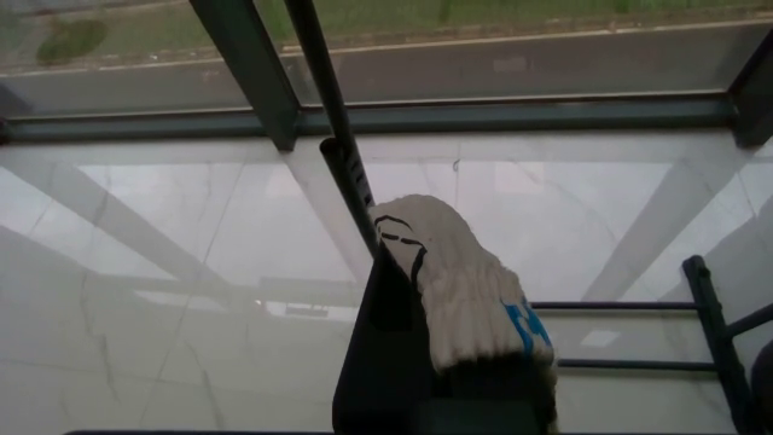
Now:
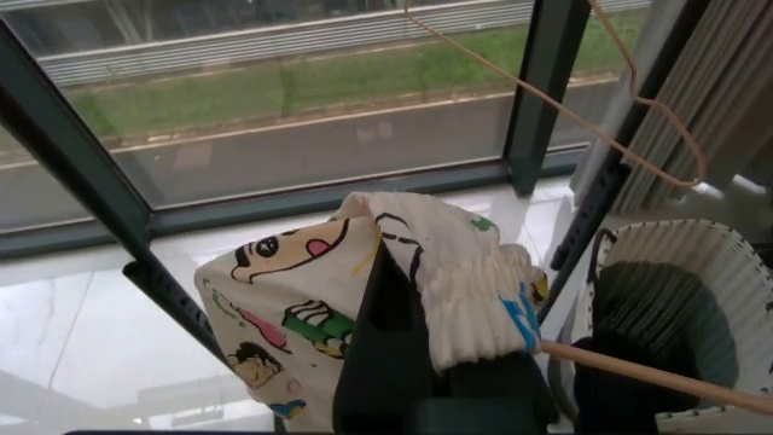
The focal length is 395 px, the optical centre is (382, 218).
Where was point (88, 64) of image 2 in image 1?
out of view
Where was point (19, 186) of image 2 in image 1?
[190, 69]
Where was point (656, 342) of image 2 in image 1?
out of view
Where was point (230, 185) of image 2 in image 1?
[381, 90]
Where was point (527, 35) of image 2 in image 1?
out of view
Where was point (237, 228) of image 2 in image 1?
[381, 139]
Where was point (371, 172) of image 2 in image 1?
[543, 93]
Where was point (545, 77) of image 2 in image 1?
out of view
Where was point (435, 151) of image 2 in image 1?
[634, 74]
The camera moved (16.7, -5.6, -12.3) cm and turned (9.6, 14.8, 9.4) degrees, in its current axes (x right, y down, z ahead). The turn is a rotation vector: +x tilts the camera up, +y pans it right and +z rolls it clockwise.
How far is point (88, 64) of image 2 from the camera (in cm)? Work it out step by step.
Match in image 1: out of view, so can't triangulate
Depth by eye ≈ 111.8 cm
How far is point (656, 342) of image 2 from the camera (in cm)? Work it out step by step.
Match in image 1: out of view, so can't triangulate
Depth by eye ≈ 110.4 cm
